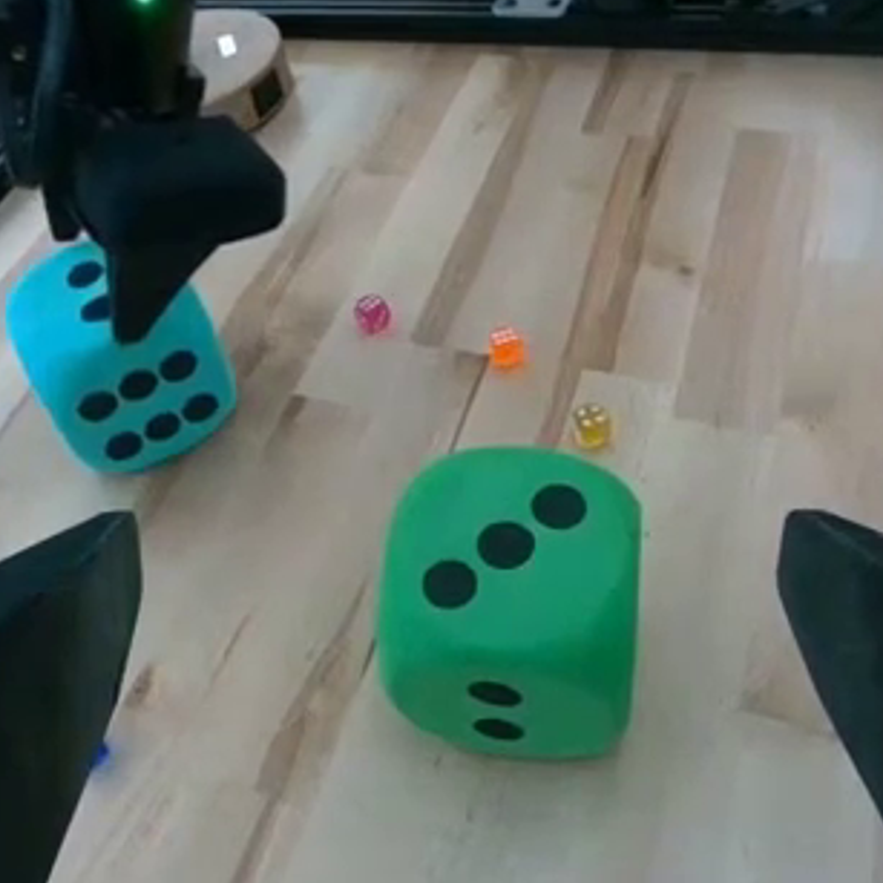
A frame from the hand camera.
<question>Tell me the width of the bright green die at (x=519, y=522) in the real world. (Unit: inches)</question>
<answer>3.0</answer>
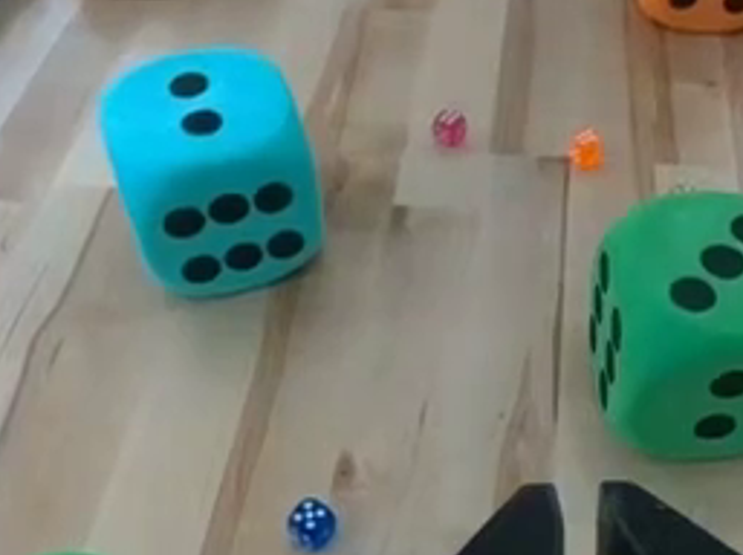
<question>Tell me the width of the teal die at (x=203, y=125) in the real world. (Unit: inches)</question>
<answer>3.0</answer>
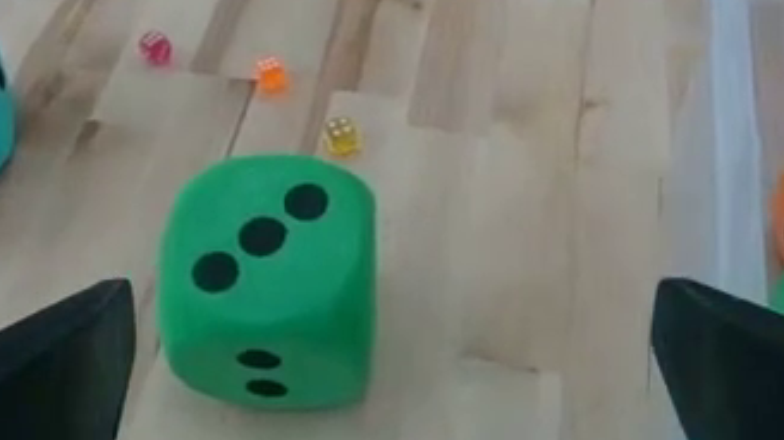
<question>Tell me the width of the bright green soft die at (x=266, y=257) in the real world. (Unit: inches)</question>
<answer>3.0</answer>
